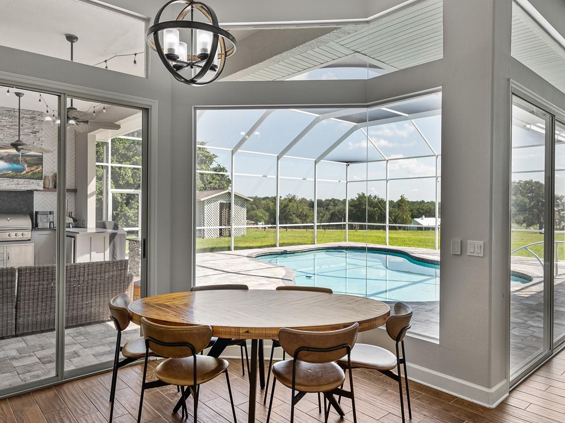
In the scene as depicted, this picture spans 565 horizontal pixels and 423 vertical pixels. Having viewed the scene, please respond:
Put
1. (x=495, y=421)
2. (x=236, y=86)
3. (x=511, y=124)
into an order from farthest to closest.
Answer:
(x=236, y=86) → (x=511, y=124) → (x=495, y=421)

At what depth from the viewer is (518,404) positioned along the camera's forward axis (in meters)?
2.98

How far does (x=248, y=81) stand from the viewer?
388cm

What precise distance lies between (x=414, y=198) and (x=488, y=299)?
1.02 meters

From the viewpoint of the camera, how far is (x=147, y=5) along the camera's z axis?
3.71 meters

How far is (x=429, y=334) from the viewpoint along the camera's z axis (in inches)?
132

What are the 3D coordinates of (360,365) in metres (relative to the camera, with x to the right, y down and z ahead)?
(0.45, 0.91, 2.35)

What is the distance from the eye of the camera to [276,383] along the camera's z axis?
314 cm

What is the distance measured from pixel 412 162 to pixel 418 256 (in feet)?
2.71

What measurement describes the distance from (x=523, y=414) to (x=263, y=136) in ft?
10.3

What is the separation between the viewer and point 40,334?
3.11 meters

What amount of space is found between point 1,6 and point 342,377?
3.53 metres

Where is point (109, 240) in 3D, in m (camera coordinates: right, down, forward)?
(-1.55, 0.26, 3.52)

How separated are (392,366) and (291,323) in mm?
688

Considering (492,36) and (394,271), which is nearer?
(492,36)

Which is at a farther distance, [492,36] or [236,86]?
[236,86]

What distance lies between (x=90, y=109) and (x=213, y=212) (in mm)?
1447

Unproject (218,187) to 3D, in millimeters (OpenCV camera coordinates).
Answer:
(-654, -236, 4021)

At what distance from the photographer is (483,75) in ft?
9.82

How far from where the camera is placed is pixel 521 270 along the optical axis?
3421mm

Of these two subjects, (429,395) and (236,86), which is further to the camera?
(236,86)

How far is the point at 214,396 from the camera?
2.96 metres

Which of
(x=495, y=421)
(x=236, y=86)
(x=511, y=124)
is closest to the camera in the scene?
(x=495, y=421)
